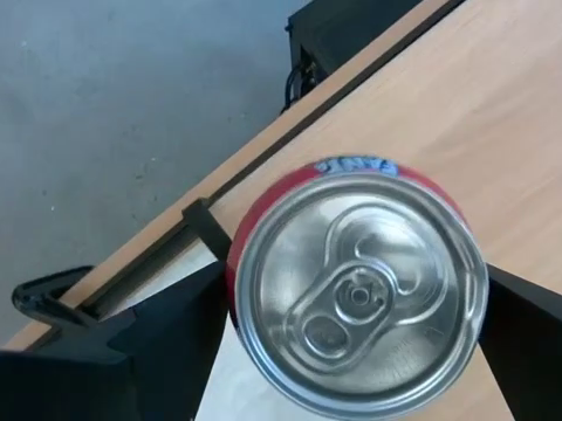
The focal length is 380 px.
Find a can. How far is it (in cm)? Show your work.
Position in the image: (358, 270)
Edges: (242, 343), (470, 235)
Size in pixels = √((470 − 242)² + (343 − 235)²) = 252 px
Physical size ≈ 5.3 cm
Distance = focal length × physical size ÷ size in pixels = 380 × 5.3 ÷ 252 = 8.0 cm
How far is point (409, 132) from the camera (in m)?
0.202
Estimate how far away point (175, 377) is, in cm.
7.6
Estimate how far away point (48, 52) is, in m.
1.167
